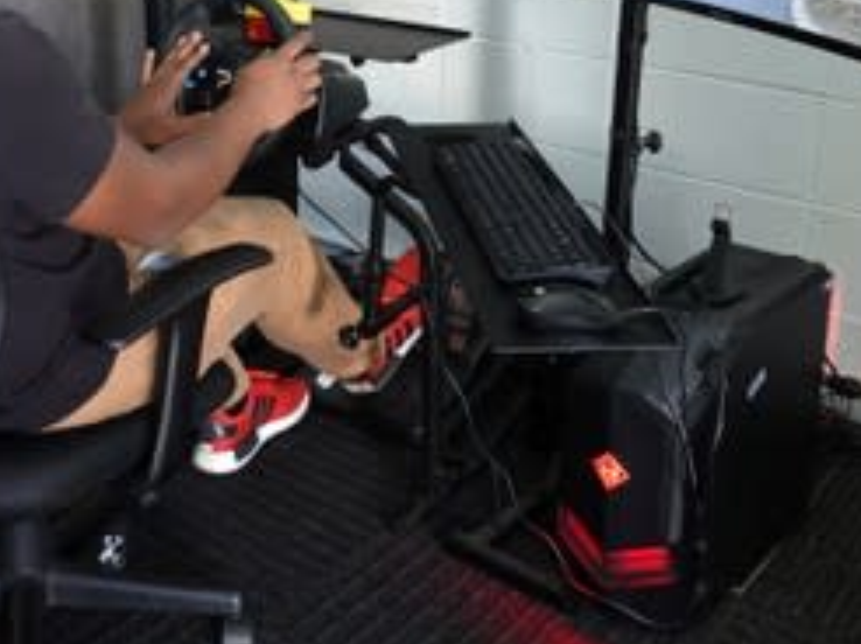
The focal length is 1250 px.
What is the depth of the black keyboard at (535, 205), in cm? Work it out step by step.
Endpoints: (476, 126), (566, 283)
Real size ≈ 24.8 cm
Size in the image = √((566 - 476)² + (283 - 126)²) = 181 px
Depth = focal length × real size / size in the image = 1250 × 24.8 / 181 = 171.3 cm
